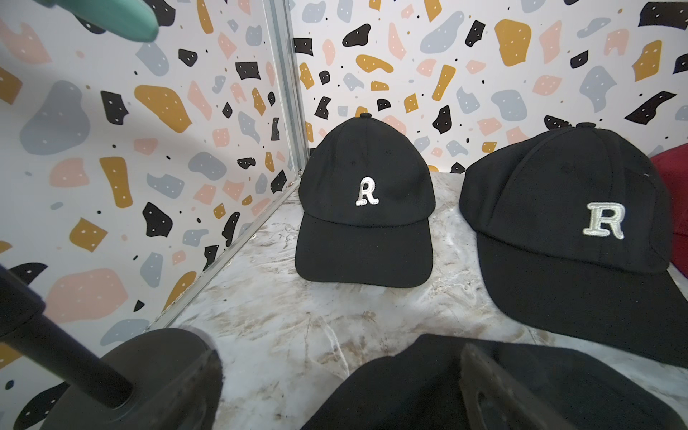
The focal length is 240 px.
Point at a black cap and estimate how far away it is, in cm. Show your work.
Position in the image: (366, 194)
Opposite edges: (362, 283), (371, 117)
Span in the image = √((371 − 362)² + (283 − 117)²) = 166 px
True span ≈ 20.4 cm
Distance = focal length × true span ÷ span in the image = 240 × 20.4 ÷ 166 = 29.5 cm
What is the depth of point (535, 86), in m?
0.361
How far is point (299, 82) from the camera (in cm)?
47.9
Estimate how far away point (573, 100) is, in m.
0.354
